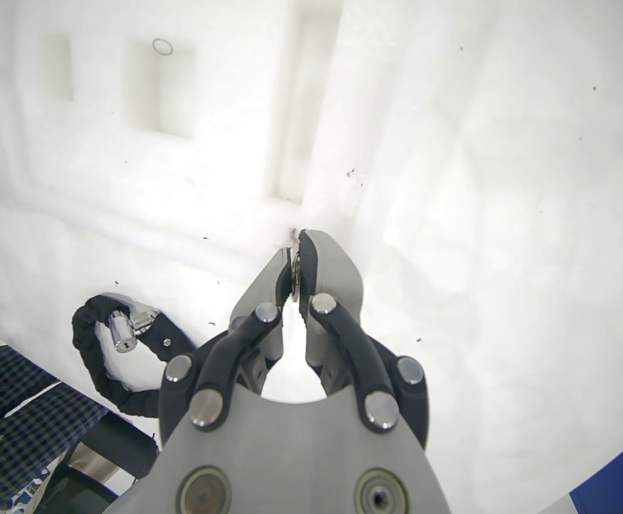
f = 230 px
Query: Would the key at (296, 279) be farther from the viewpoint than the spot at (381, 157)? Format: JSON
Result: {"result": false}
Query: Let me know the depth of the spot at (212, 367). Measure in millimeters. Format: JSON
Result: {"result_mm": 63}
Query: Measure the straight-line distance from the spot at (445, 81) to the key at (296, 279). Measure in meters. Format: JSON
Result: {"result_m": 0.136}
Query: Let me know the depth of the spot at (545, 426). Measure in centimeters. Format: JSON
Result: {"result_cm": 17.7}
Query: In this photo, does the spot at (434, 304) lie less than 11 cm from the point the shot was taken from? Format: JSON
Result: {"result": false}
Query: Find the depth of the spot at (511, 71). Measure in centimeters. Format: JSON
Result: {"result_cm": 11.2}
